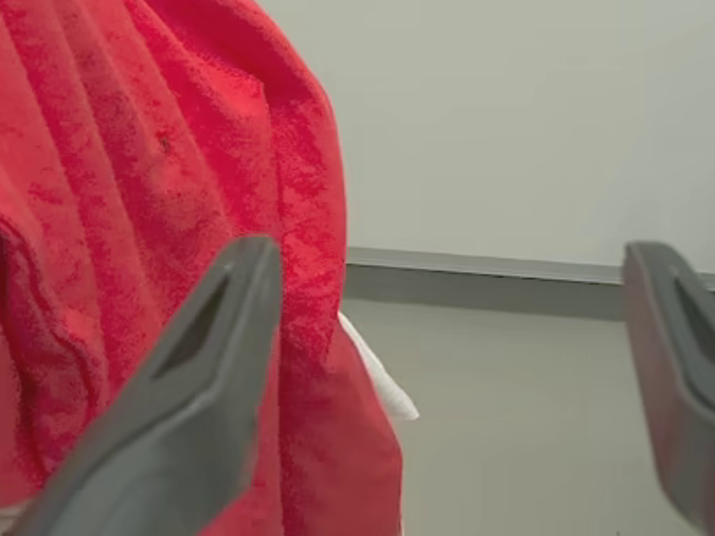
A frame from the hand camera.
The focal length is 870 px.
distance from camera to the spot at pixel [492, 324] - 85 cm
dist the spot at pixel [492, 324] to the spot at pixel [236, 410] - 78 cm
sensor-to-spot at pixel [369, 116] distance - 76 cm
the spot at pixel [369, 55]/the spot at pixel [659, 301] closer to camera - the spot at pixel [659, 301]
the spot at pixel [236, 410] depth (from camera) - 9 cm
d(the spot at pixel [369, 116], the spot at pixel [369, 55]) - 6 cm
